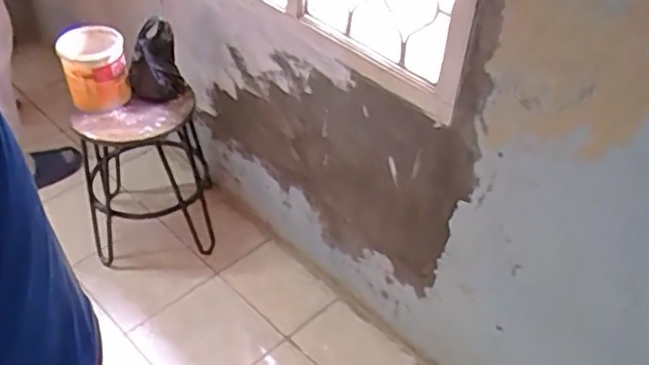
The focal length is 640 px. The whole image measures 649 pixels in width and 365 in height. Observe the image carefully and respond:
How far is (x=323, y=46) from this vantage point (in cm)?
141.7

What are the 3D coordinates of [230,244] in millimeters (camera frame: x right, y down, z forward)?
(-274, 181, 1870)

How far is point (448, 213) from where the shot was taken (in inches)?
51.25

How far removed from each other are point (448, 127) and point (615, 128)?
329 millimetres

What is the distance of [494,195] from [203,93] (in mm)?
1037

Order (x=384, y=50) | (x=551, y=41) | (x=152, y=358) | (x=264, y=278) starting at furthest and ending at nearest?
(x=264, y=278), (x=152, y=358), (x=384, y=50), (x=551, y=41)

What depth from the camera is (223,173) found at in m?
1.996

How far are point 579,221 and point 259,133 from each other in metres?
0.935

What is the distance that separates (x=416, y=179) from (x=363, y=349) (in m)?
0.537

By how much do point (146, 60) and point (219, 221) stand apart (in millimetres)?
506

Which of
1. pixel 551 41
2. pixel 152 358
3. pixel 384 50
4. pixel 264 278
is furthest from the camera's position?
pixel 264 278

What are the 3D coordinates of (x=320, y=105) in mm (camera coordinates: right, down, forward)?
(-9, -177, 1478)

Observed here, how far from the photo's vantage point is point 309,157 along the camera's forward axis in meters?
1.630

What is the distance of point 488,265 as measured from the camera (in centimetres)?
127.4

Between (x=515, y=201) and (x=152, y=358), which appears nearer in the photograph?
(x=515, y=201)

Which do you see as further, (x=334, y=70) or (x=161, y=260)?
(x=161, y=260)

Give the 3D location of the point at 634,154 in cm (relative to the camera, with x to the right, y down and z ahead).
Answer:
(44.0, -3.9, 91.4)

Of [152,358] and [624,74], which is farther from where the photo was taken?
[152,358]

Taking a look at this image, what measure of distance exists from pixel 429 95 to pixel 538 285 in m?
0.415

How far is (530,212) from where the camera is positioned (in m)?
1.121

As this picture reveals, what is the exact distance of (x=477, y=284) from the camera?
4.341ft

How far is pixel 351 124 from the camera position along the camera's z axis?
4.710 ft

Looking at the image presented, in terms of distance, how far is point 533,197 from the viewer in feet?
3.579
